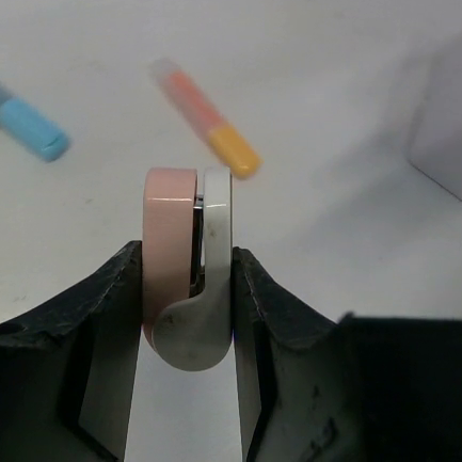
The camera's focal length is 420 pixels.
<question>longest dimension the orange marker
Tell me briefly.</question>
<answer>Roughly 12.5cm at its longest.</answer>
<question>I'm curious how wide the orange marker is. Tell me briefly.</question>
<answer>I'd put it at 2.3cm.</answer>
